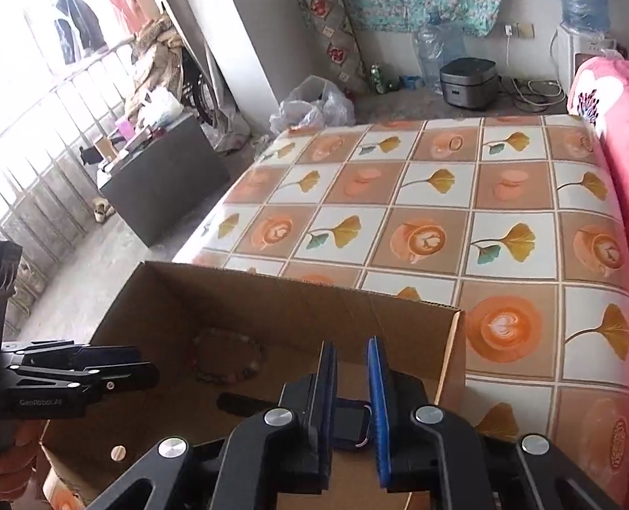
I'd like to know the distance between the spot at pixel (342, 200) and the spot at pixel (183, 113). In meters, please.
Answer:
1.399
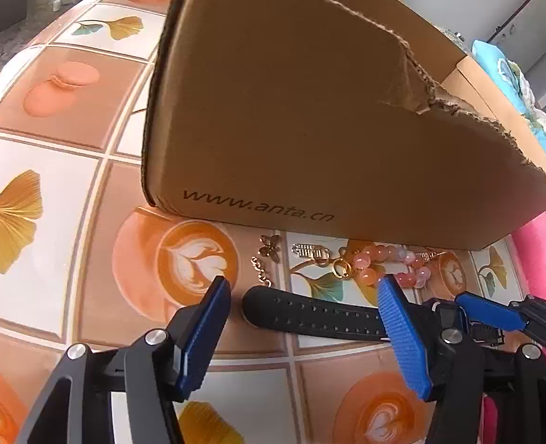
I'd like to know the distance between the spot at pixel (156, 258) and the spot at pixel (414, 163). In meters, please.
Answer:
0.121
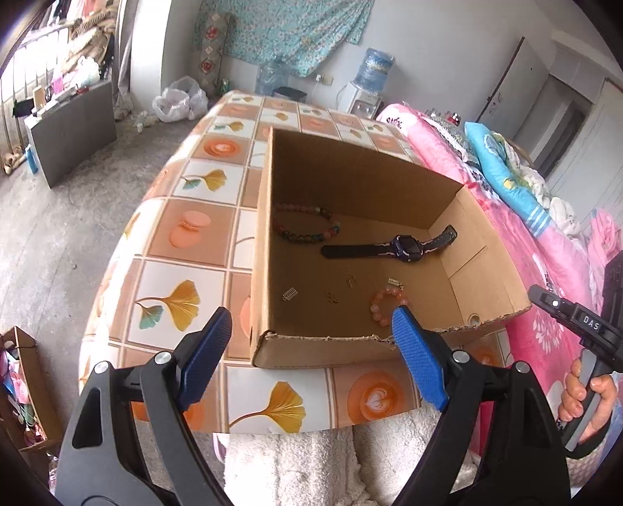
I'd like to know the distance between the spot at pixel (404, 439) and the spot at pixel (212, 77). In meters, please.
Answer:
2.201
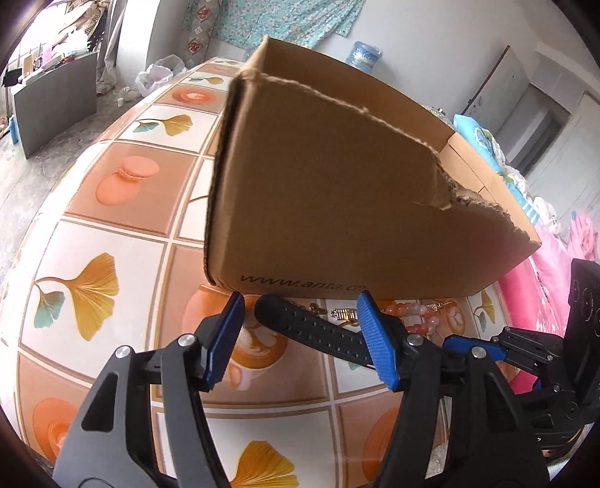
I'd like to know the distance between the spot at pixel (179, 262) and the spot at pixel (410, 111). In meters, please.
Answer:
0.326
